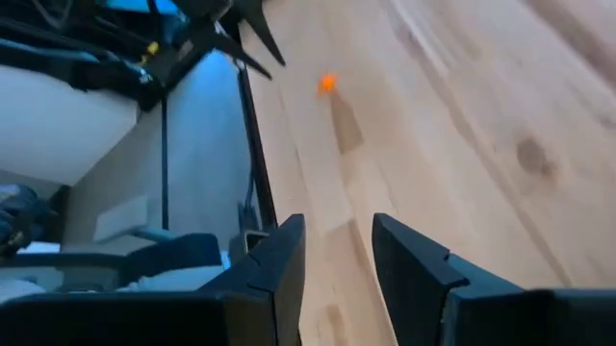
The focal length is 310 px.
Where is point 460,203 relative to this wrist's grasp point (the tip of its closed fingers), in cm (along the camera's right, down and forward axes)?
(11.0, 0.6, 14.8)

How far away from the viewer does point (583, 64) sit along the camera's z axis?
234 mm

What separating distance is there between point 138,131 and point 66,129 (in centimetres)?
60.4

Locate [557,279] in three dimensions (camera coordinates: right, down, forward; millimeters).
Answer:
(164, 71, 208)

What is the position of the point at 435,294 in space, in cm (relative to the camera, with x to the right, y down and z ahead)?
(2.5, 2.5, 6.3)

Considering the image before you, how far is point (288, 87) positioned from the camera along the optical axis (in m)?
0.42

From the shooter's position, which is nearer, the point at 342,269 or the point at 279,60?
the point at 342,269

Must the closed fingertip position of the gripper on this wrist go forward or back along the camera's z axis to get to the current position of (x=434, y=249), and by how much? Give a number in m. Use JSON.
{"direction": "back", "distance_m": 0.032}

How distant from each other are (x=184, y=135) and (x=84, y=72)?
65.39 inches

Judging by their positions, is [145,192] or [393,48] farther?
[145,192]

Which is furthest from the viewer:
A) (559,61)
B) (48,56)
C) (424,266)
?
(48,56)

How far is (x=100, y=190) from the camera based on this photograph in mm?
2743

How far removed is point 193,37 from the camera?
299 millimetres

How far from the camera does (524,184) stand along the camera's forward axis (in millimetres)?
235

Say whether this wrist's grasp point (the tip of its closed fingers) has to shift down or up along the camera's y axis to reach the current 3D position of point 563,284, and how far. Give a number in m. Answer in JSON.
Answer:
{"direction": "down", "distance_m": 0.055}

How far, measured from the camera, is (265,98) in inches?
17.64

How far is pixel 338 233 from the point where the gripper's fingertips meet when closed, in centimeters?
21.1

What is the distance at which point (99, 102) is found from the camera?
2557 millimetres

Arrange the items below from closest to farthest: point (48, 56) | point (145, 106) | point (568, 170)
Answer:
point (568, 170)
point (48, 56)
point (145, 106)

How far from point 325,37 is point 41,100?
115.01 inches

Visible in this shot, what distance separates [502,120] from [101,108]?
308.5cm

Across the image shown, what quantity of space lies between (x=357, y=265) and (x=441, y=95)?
179mm

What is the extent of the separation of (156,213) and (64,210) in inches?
71.38

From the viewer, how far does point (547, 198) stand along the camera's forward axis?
224 mm

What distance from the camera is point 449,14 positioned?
314mm

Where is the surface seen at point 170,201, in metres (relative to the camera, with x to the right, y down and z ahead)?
(-0.923, 0.180, 2.001)
